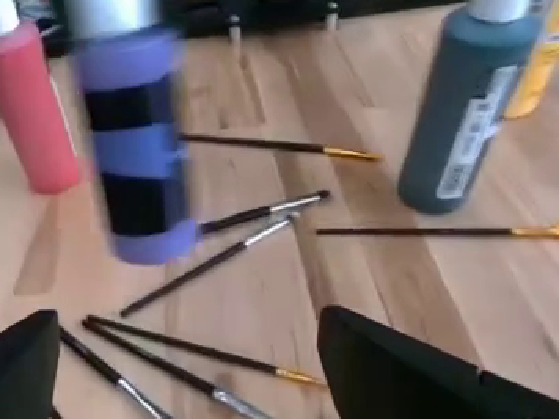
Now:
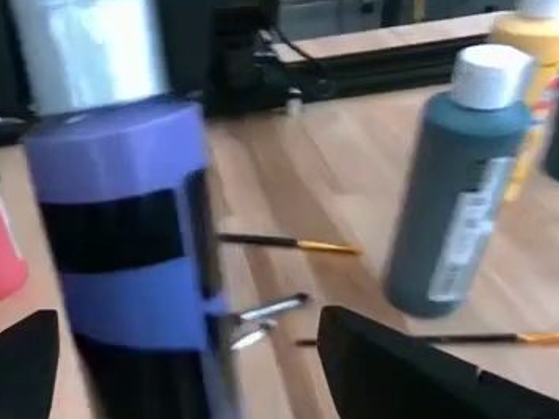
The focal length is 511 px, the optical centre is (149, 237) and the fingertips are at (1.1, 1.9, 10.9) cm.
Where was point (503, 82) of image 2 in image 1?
out of view
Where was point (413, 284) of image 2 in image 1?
[423, 185]
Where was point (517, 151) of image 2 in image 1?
[527, 62]
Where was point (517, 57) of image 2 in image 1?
out of view
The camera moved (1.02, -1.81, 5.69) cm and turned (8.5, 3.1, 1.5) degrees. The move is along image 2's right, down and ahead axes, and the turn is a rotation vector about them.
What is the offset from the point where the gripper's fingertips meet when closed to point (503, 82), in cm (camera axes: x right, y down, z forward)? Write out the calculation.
In image 1: out of view, so can't triangulate
Depth ≈ 23.8 cm
Right of the camera ≈ 16.7 cm
Down from the camera ≈ -7.3 cm
Offset = (right, down, depth) - fingertips = (16.7, -7.3, 23.8) - (1.1, 1.9, 10.9) = (15.6, -9.2, 12.9) cm
Would the fingertips close on that exact spot? no
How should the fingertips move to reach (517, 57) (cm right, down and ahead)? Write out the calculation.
In image 1: out of view, so can't triangulate
Depth ≈ 23.9 cm
Right of the camera ≈ 17.4 cm
Down from the camera ≈ -8.6 cm
Offset = (right, down, depth) - fingertips = (17.4, -8.6, 23.9) - (1.1, 1.9, 10.9) = (16.3, -10.5, 13.0) cm
Would the fingertips close on that exact spot? no
